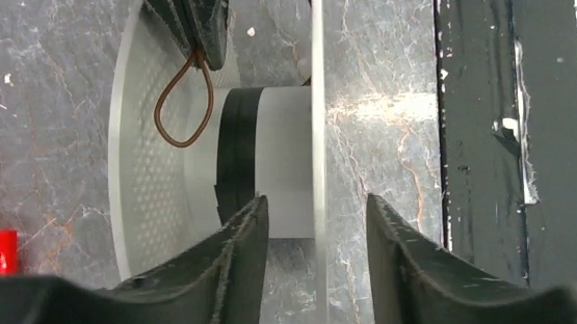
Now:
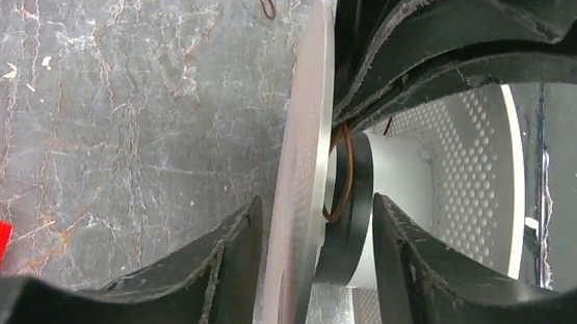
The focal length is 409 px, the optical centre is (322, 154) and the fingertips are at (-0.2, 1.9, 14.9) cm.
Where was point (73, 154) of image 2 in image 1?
[54, 157]
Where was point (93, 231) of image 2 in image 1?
[88, 219]
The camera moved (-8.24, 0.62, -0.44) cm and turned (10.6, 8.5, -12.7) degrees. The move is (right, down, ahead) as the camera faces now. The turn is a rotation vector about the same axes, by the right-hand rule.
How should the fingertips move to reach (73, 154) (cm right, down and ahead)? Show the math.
Match in image 1: (54, 157)
Lens distortion: small
With the camera's turn undone = (54, 157) rotated by (-10.6, -8.5, 12.7) degrees = (-46, 164)
Disparity in x = -46 - 73 = -119 px
Pixels from centre = -46 - 322 = -368 px
Depth = (focal length · move right - pixels from centre · move ahead) / disparity = (409 · (-8.24) - (-368) · (-0.44)) / (-119) = (-3370.16 - 161.92) / (-119) = -3532.08 / (-119) = 29.7 cm
Right of the camera ≈ -18.3 cm
Down from the camera ≈ 0.0 cm
Offset = (right, down, depth) - fingertips = (-18.3, 0.0, 29.7) - (-0.2, 1.9, 14.9) = (-18.1, -1.9, 14.8) cm
Between the fingers? no
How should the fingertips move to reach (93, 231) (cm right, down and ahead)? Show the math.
Match in image 1: (88, 219)
Lens distortion: small
With the camera's turn undone = (88, 219) rotated by (-10.6, -8.5, 12.7) degrees = (-31, 241)
Disparity in x = -31 - 93 = -124 px
Pixels from centre = -31 - 322 = -353 px
Depth = (focal length · move right - pixels from centre · move ahead) / disparity = (409 · (-8.24) - (-353) · (-0.44)) / (-124) = (-3370.16 - 155.32) / (-124) = -3525.48 / (-124) = 28.4 cm
Right of the camera ≈ -16.1 cm
Down from the camera ≈ 5.4 cm
Offset = (right, down, depth) - fingertips = (-16.1, 5.4, 28.4) - (-0.2, 1.9, 14.9) = (-15.9, 3.5, 13.5) cm
Between the fingers? no
